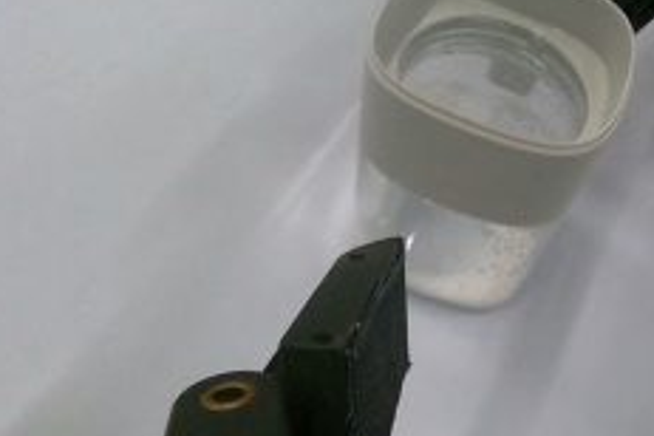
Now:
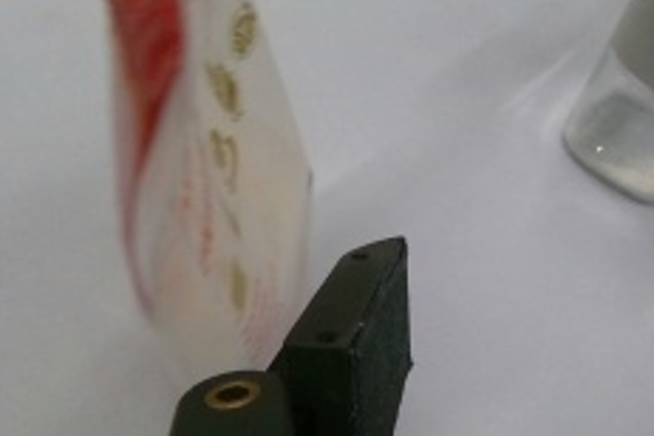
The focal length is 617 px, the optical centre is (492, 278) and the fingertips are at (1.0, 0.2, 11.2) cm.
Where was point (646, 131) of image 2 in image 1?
[452, 234]
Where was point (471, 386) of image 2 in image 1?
out of view
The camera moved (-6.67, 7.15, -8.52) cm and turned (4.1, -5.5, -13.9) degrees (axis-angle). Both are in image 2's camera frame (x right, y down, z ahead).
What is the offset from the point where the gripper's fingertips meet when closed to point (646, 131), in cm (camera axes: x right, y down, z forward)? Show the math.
Match in image 1: (452, 234)
Lens distortion: small
With the camera's turn undone = (452, 234) rotated by (-4.1, 5.5, 13.9) degrees = (517, 277)
Disparity in y = 277 - 131 = 146 px
Pixels from centre = 277 - 278 = -1 px
Depth = (focal length * move down - pixels from centre * move ahead) / disparity = (617 * 7.15 - (-1) * (-8.52)) / 146 = (4411.55 - 8.52) / 146 = 4403.03 / 146 = 30.2 cm
Right of the camera = (x - centre x) * depth / focal length = (646 - 492) * 30.2 / 617 = 7.5 cm
Down from the camera = (y - centre y) * depth / focal length = (131 - 278) * 30.2 / 617 = -7.2 cm
Offset = (right, down, depth) - fingertips = (7.5, -7.2, 30.2) - (1.0, 0.2, 11.2) = (6.5, -7.4, 19.0) cm
Is that point where the fingertips would close? no
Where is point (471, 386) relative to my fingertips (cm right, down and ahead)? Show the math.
Match in image 1: out of view, so can't triangulate
Depth by eye ≈ 25.9 cm
Right of the camera = (x - centre x) * depth / focal length = (471 - 492) * 25.9 / 617 = -0.9 cm
Down from the camera = (y - centre y) * depth / focal length = (386 - 278) * 25.9 / 617 = 4.5 cm
Offset = (right, down, depth) - fingertips = (-0.9, 4.5, 25.9) - (1.0, 0.2, 11.2) = (-1.9, 4.3, 14.7) cm
Is that point where the fingertips would close? no
